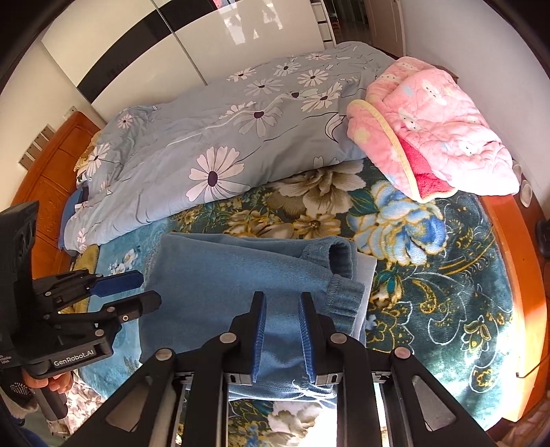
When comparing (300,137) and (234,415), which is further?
(300,137)

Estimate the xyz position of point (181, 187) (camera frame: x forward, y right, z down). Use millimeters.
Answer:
(555, -283, -156)

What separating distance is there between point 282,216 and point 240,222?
105 mm

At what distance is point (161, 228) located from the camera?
60.3 centimetres

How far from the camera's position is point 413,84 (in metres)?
0.312

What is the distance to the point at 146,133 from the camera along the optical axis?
104.6cm

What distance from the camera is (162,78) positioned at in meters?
1.126

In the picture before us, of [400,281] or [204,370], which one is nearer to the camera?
[204,370]

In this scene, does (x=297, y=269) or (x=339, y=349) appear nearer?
(x=339, y=349)

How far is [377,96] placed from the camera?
0.347 metres

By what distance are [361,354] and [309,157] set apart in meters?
0.451

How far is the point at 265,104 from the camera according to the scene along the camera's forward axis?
598mm

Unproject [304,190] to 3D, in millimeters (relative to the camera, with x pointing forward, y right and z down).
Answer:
(474, 59, -116)

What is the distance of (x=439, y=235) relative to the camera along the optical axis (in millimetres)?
319

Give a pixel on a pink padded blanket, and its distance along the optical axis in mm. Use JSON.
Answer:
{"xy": [429, 120], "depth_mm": 325}

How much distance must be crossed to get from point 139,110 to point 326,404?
6.166 ft

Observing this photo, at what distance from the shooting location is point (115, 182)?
0.868 meters

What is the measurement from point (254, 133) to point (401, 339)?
59.6cm

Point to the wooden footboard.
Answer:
(515, 275)

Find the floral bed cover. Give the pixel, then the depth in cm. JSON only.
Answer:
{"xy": [429, 292], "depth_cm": 28.7}
